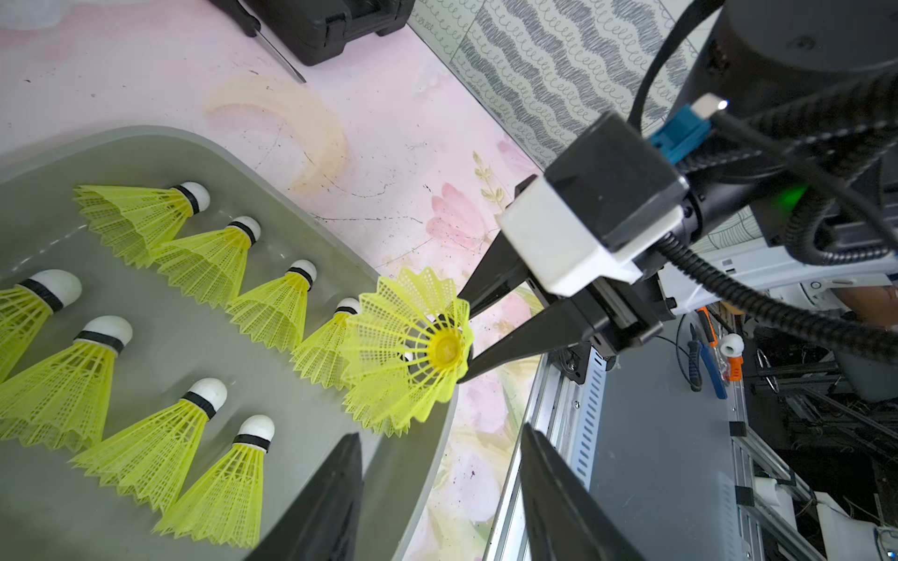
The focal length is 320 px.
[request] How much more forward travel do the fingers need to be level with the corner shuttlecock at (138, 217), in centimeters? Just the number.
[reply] 15.9
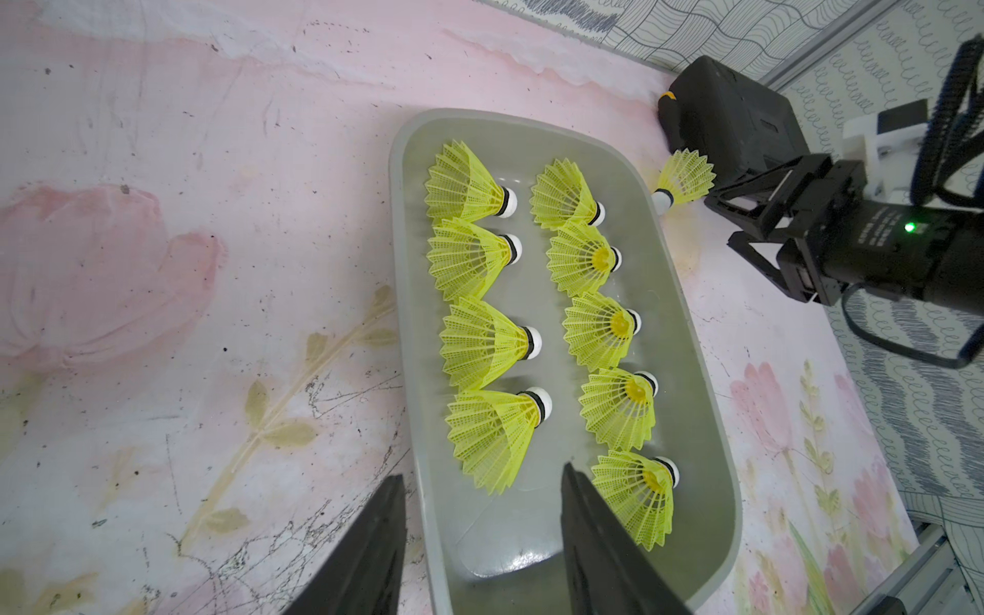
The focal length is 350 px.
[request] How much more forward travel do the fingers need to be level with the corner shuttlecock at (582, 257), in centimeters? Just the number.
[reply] 24.9
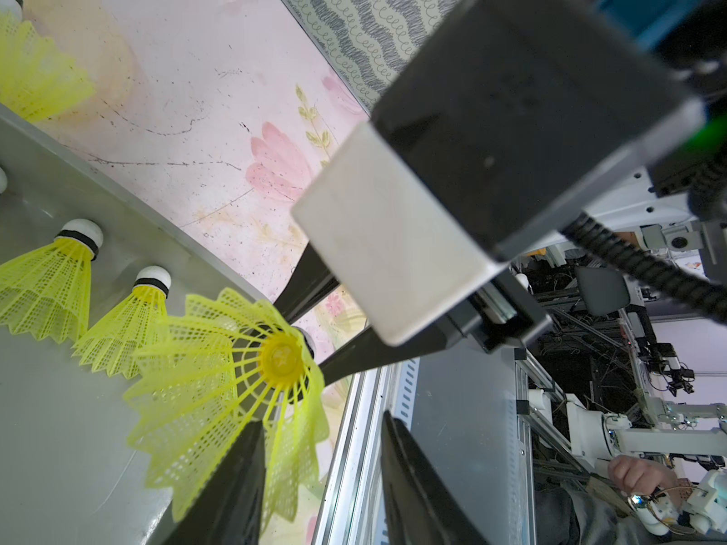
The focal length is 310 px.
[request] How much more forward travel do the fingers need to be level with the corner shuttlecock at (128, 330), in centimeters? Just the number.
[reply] 9.9
